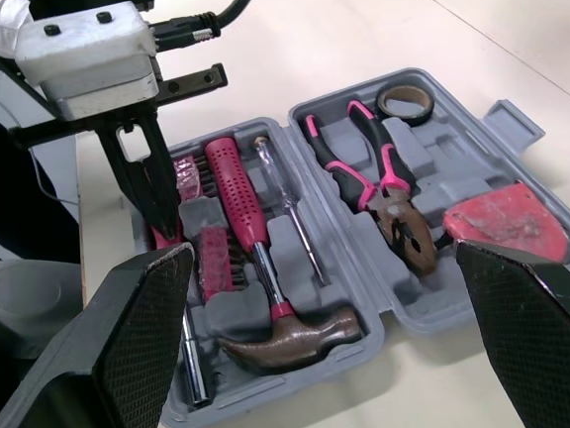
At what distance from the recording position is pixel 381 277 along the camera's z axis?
21.3 centimetres

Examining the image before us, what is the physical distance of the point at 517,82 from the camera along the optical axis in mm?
325

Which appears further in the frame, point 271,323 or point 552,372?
point 271,323

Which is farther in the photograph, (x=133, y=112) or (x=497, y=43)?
(x=497, y=43)

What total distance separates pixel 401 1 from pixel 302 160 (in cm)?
28.0

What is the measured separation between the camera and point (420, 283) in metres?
0.215

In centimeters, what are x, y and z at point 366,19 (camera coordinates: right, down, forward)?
(8.8, -20.9, 41.7)

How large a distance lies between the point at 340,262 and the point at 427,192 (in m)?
0.077

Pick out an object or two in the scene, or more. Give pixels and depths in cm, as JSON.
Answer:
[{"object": "open tool case", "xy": [514, 122], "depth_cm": 25.2}]

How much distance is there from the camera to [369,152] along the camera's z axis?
0.278 m

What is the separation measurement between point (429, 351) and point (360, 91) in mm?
204

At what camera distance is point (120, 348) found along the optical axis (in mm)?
61

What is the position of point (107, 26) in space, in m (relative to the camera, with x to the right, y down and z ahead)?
(-0.066, -0.069, 0.144)

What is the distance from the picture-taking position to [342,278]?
0.217m

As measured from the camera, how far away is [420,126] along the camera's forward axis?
293mm

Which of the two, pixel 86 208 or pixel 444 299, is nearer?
pixel 444 299

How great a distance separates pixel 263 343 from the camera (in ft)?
0.648

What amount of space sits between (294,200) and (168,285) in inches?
7.13
